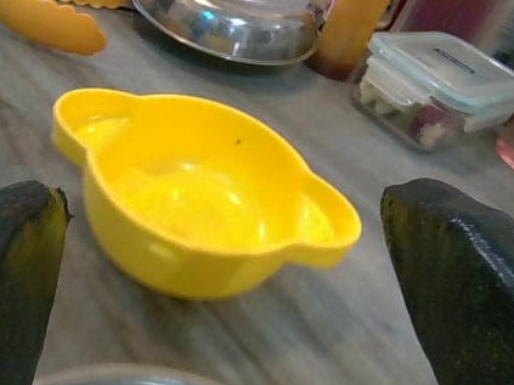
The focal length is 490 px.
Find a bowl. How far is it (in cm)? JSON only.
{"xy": [199, 191], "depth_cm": 25.5}
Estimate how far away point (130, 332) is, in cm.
19.4
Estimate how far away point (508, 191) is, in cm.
38.8
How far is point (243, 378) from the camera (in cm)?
19.2
